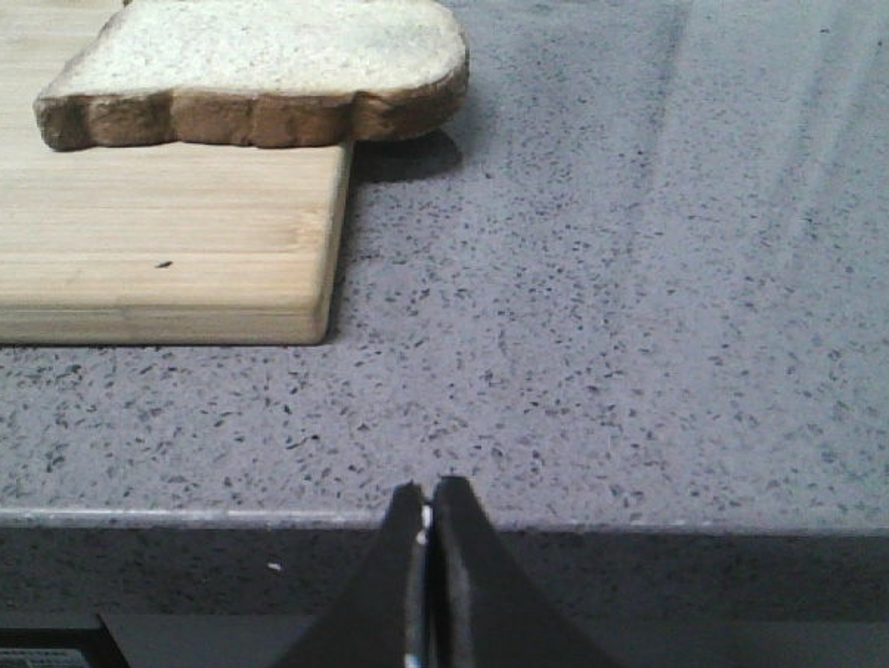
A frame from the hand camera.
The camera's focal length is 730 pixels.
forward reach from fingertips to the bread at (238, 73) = 6 inches
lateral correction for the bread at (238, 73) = left
